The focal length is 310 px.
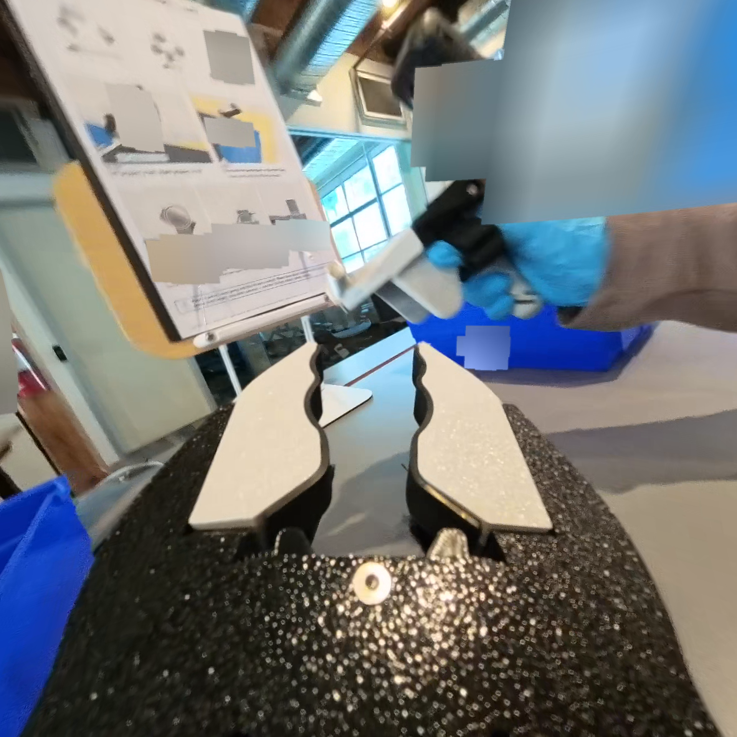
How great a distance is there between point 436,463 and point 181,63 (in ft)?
2.003

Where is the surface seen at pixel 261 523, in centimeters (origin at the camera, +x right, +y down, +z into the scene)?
(-2.1, 3.1, 6.2)

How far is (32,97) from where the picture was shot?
8.498 ft

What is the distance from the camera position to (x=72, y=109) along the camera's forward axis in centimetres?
33.7

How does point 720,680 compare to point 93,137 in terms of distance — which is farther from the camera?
point 93,137

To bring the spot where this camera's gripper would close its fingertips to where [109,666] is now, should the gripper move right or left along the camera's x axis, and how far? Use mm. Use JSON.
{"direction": "left", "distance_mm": 37}

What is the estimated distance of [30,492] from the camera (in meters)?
0.206

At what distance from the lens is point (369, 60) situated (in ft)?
11.283

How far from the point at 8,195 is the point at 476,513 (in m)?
4.166

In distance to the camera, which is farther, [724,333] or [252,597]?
[724,333]

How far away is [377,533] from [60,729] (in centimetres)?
19.9

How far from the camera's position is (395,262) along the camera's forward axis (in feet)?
0.567

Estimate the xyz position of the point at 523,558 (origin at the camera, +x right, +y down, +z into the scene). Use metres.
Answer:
(0.028, 0.035, 0.057)

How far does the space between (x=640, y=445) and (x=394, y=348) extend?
0.533 meters

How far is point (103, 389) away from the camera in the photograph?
303.1 cm

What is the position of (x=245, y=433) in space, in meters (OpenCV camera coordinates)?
(-0.033, 0.017, 0.082)

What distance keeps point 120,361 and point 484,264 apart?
3912mm

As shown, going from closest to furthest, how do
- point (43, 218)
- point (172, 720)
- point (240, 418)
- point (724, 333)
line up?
point (172, 720)
point (240, 418)
point (724, 333)
point (43, 218)

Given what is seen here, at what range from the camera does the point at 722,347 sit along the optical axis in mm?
311

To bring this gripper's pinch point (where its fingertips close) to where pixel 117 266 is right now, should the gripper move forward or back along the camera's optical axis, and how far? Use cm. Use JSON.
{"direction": "forward", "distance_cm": 20.8}

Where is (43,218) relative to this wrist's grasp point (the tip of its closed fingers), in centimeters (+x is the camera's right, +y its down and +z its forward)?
(-290.2, -133.1, 261.4)

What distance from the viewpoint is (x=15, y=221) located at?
2.646 m

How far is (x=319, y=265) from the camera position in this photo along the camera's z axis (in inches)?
20.49

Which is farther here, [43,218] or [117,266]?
[43,218]

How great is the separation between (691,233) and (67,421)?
262.1 cm

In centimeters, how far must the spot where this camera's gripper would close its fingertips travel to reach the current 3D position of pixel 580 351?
30.6

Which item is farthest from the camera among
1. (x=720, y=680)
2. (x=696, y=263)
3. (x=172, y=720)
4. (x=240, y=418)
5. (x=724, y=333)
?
(x=724, y=333)
